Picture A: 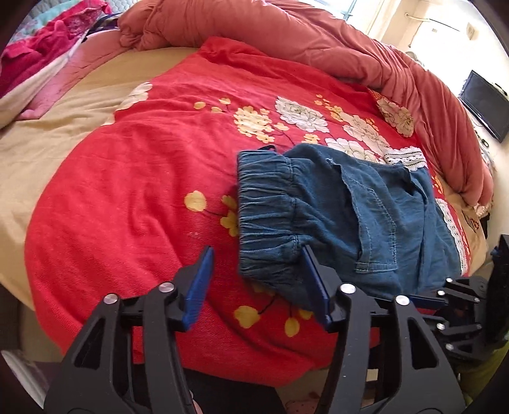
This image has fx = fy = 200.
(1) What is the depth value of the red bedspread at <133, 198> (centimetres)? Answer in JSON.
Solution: {"result_cm": 13.7}
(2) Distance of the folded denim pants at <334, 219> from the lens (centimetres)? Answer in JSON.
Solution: {"result_cm": 14.0}
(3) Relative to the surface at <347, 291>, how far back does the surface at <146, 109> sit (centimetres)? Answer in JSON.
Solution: {"result_cm": 14.6}
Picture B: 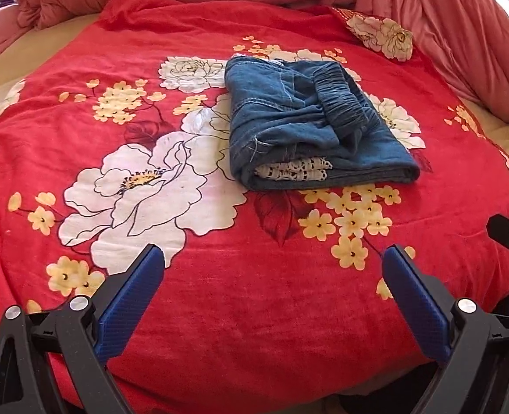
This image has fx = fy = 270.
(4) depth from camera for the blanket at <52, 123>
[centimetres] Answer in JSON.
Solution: {"result_cm": 22.4}
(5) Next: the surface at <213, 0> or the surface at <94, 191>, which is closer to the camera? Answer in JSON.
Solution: {"result": "surface at <94, 191>"}
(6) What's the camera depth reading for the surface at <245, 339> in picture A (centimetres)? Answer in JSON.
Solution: {"result_cm": 10.7}
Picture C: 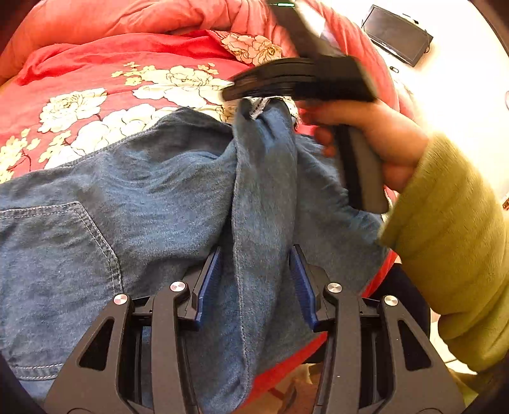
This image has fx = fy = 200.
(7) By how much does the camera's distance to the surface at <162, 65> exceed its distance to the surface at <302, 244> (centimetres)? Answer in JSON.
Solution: {"result_cm": 13.9}
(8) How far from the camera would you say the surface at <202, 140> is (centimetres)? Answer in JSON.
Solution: {"result_cm": 16.8}
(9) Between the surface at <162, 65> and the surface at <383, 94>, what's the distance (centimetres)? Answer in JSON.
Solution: {"result_cm": 57.2}
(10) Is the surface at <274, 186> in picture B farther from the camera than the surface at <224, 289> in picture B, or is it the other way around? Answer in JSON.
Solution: {"result": "surface at <274, 186> in picture B"}
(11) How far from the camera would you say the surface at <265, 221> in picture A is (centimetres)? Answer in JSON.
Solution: {"result_cm": 12.9}
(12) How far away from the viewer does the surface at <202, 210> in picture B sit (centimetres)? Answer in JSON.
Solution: {"result_cm": 19.2}
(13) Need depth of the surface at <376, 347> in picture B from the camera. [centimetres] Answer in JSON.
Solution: {"result_cm": 16.1}
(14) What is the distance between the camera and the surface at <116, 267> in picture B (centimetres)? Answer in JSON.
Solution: {"result_cm": 15.4}
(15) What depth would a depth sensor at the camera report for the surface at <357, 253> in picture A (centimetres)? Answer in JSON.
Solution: {"result_cm": 12.9}
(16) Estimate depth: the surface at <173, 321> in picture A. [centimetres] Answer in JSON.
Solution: {"result_cm": 6.0}
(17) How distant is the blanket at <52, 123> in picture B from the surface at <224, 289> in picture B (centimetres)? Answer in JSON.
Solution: {"result_cm": 25.2}
